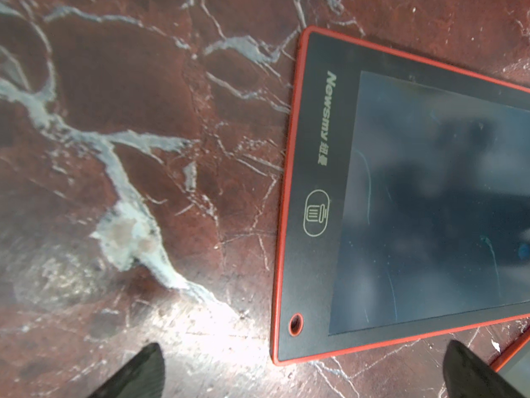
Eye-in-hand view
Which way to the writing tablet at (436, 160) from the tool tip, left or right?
right

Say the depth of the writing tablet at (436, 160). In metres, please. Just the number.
0.15

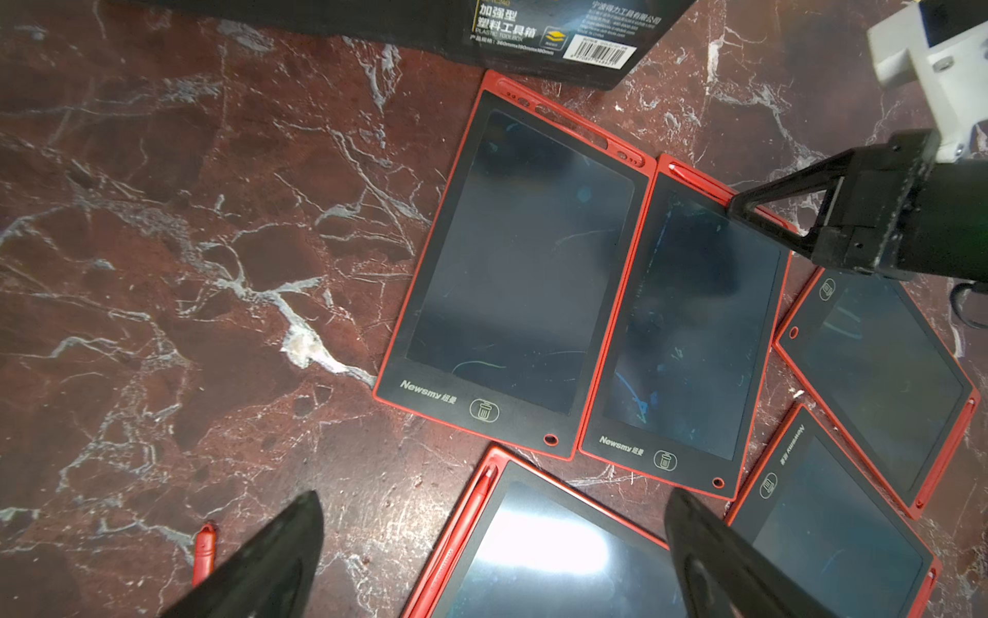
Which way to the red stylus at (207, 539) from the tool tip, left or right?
left

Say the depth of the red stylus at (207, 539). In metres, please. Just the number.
0.19

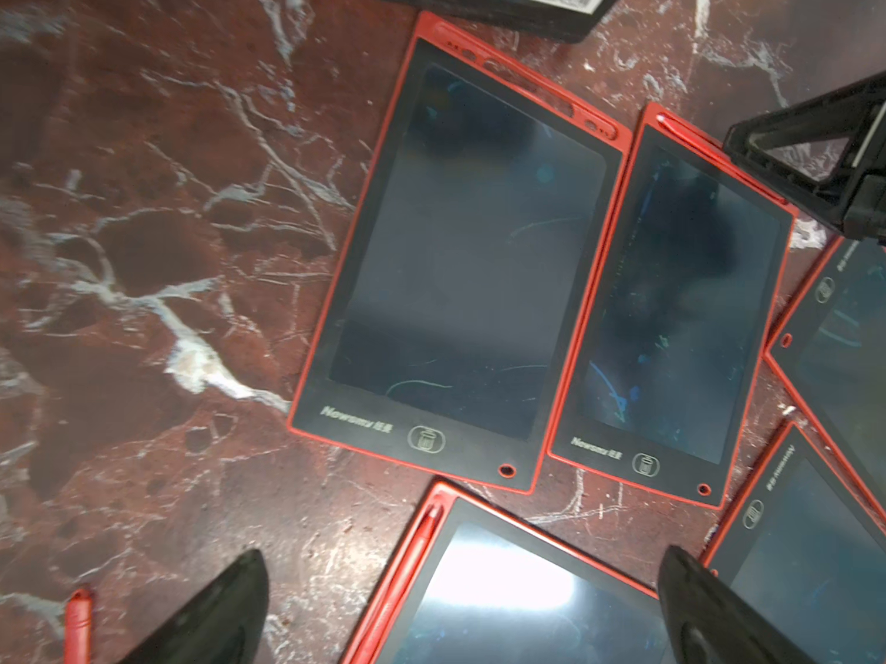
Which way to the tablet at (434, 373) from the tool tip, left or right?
left

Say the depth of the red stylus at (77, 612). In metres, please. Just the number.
0.18

